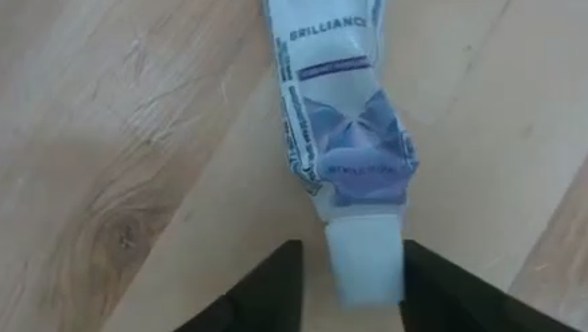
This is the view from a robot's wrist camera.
Question: Quick one: depth of the point at (443, 308)? Give it in inches.
Answer: 2.9 inches

Question: Okay, the point at (310, 323) versus the point at (270, 297): which one's closer to the camera?
Answer: the point at (270, 297)

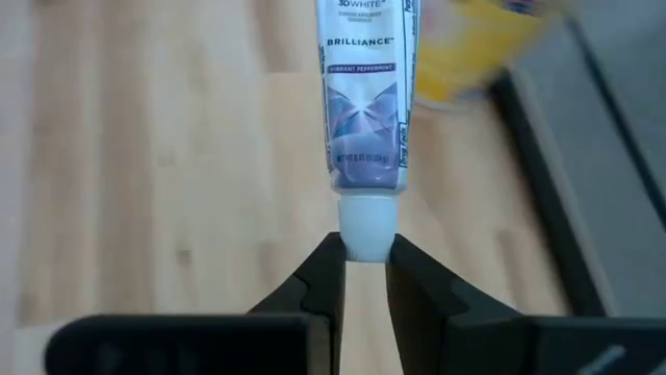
Question: Quick one: depth of the point at (526, 273)? Give it in inches.
Answer: 11.4 inches

Question: Okay, the point at (79, 299) versus the point at (102, 29): which one's closer to the camera?
Answer: the point at (79, 299)

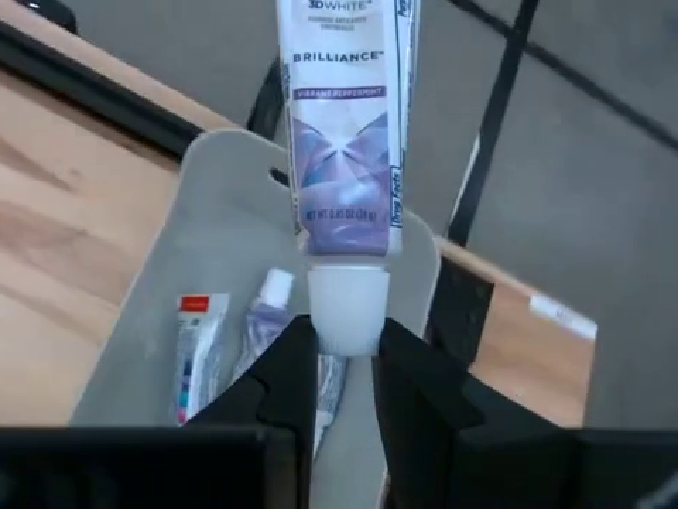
Question: Quick one: depth of the point at (507, 23)? Give it in inches.
Answer: 69.4 inches

Question: Okay, the point at (629, 228) versus the point at (198, 417): which one's closer to the camera?
Answer: the point at (198, 417)

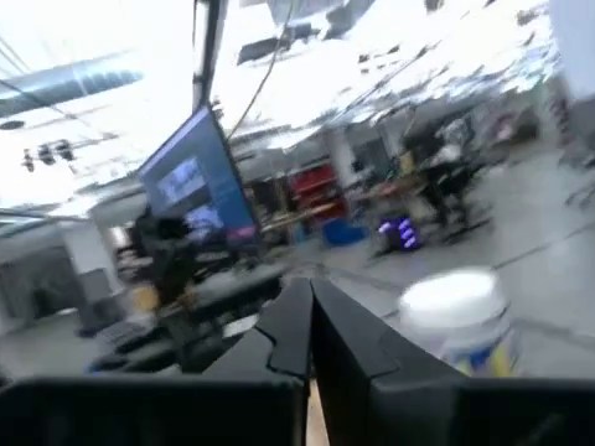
Question: Quick one: depth of the point at (78, 197)? Give it in inches.
Answer: 179.6 inches

